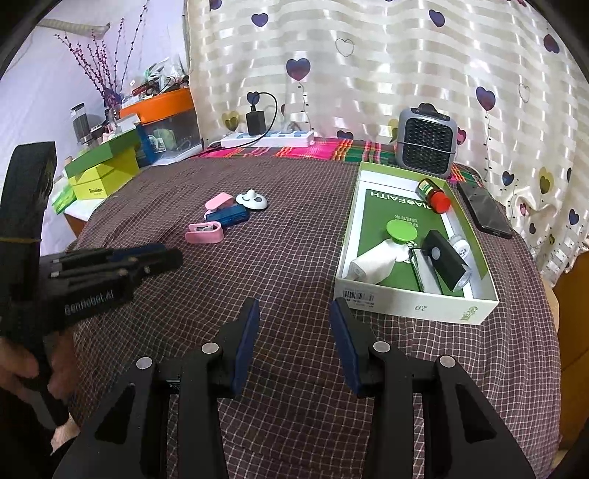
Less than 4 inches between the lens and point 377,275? Nope.
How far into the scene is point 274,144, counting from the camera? Roughly 20.6 inches from the viewpoint.
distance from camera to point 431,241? Around 7.9 inches.
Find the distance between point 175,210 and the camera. Looks like 12.8 inches.
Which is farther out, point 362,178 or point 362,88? I think point 362,88.
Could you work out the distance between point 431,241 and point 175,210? Looks like 14.0 inches.
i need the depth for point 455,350 Estimated at 5.2 inches.
